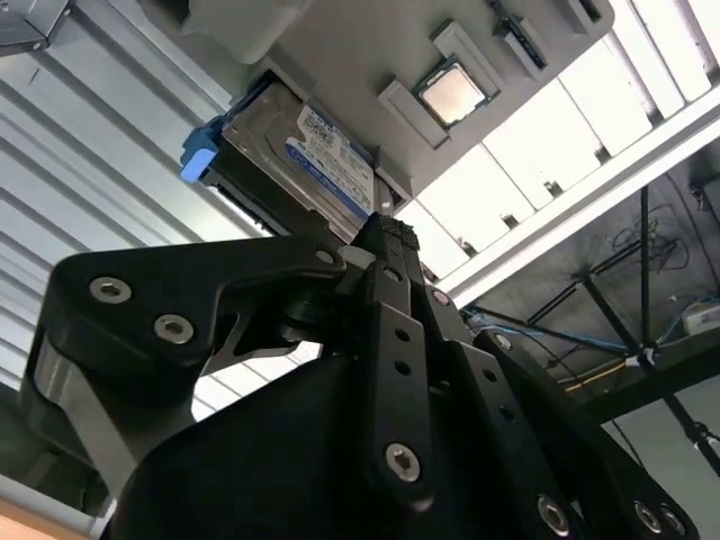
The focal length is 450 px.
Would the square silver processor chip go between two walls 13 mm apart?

nope

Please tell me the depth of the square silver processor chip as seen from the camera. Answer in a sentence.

The camera sees the square silver processor chip at a depth of 289 mm.

